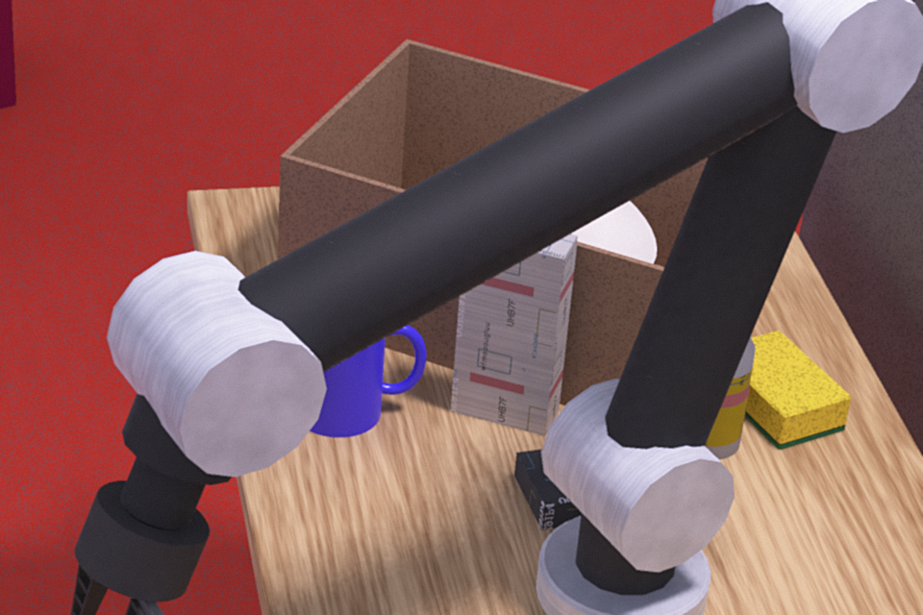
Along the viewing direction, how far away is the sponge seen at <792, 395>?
2.11 m
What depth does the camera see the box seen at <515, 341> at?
2.06 m
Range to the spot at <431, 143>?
2.38 m
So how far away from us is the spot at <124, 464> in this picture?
3.19 m
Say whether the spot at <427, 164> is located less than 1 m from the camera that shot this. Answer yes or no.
no
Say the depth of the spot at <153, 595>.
1.60 m
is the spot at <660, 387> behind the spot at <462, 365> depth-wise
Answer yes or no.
no
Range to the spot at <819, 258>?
2.54 m
